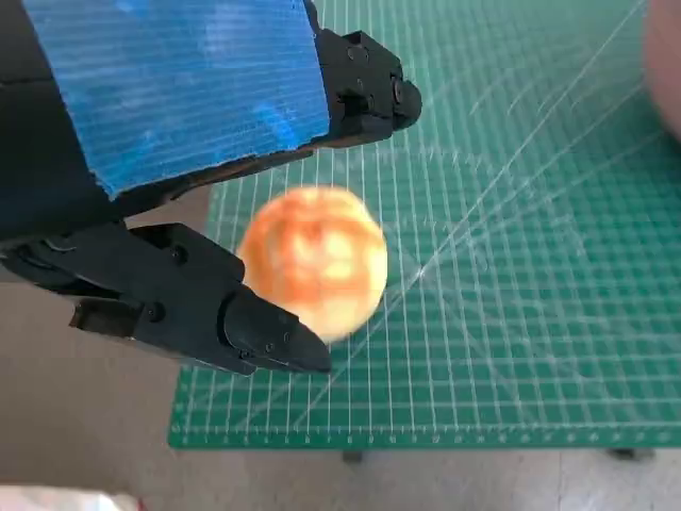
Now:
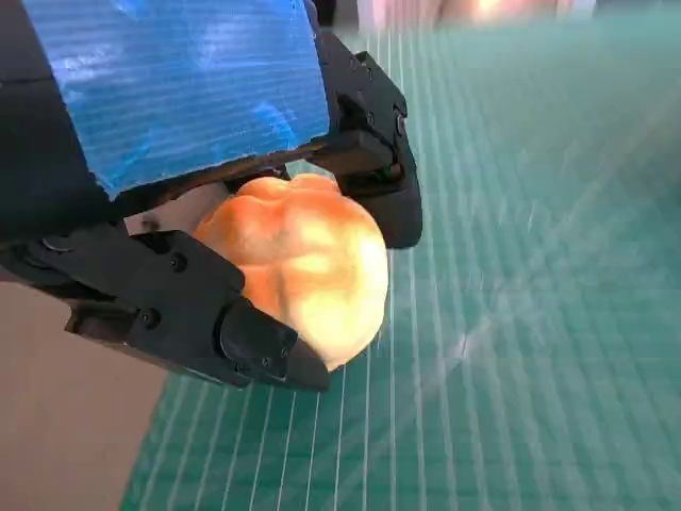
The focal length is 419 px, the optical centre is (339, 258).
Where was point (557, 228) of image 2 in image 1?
[501, 165]
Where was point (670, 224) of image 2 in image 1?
[593, 161]
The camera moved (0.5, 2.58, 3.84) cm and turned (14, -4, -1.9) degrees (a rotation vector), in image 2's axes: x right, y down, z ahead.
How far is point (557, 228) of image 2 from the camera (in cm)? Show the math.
Match in image 1: (501, 165)
Lens distortion: small
Without the rotation = (501, 165) rotated by (-14, 4, 1.9) degrees = (533, 274)
Shift in y = 274 - 228 = 46 px
Pixels from centre = 274 - 258 = 16 px
Depth = (focal length * move down - pixels from centre * move ahead) / shift = (419 * 2.58 - 16 * 3.84) / 46 = (1081.02 - 61.44) / 46 = 1019.58 / 46 = 22.2 cm
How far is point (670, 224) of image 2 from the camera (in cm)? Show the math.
Match in image 1: (593, 161)
Lens distortion: small
Without the rotation = (593, 161) rotated by (-14, 4, 1.9) degrees = (630, 272)
Shift in y = 272 - 224 = 48 px
Pixels from centre = 272 - 258 = 14 px
Depth = (focal length * move down - pixels from centre * move ahead) / shift = (419 * 2.58 - 14 * 3.84) / 48 = (1081.02 - 53.76) / 48 = 1027.26 / 48 = 21.4 cm
